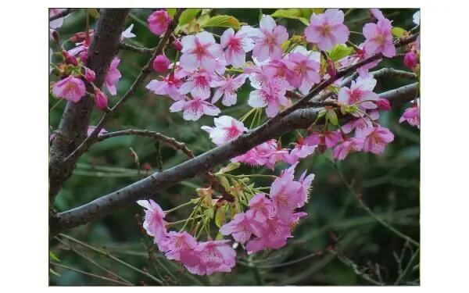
the depth at the green leaf at (x=222, y=22), in m?
0.73
Next: overall length of the pink cherry blossom at (x=195, y=108). Use m.
0.04
what is distance of the pink cherry blossom at (x=195, y=108) to the camera
Use m.
0.76
What's the z-distance of the thick tree branch at (x=200, y=164) from the camera, in m?
0.75
